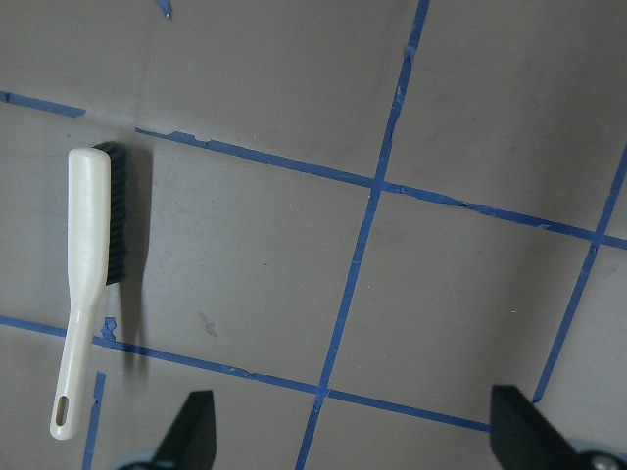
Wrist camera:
Prompt: Camera-to-pixel (375, 396) range?
Response: It's roughly 52.1 cm from the lens.

Prompt: How much distance separates the camera from pixel (339, 439)?
Response: About 53.2 cm.

Prompt: How far is pixel (349, 124) away from pixel (375, 396)?
Response: Around 30.4 cm.

Prompt: the depth at pixel (82, 434)?
Response: 53.1 cm from the camera.

Prompt: Tell me the distance from the camera to pixel (70, 134).
Response: Around 46.1 cm.

Prompt: Can you tell how far pixel (349, 124) is from the camera?
Response: Close to 45.9 cm.

Prompt: Can you measure pixel (399, 220) to pixel (82, 434)?
Response: I get 44.1 cm.

